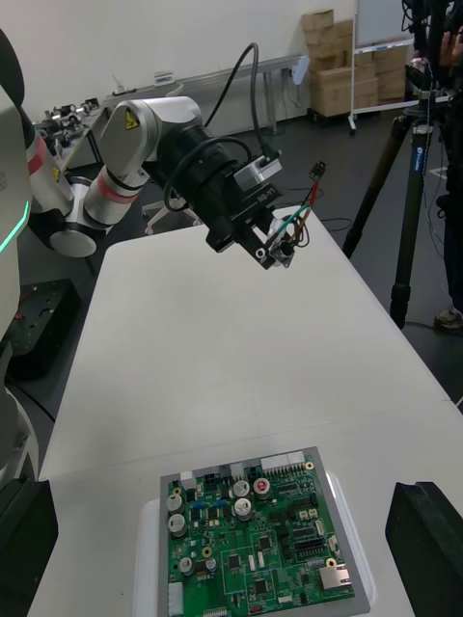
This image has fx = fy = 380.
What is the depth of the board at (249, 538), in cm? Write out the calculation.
Physical span ≈ 17.1 cm
Edges: (167, 553), (332, 524)
Span in the image = √((332 - 167)² + (553 - 524)²) = 168 px
Depth = focal length × physical span / span in the image = 380 × 17.1 / 168 = 38.7 cm
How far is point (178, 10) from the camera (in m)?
4.14
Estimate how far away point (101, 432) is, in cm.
71.0
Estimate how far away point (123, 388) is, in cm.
78.9
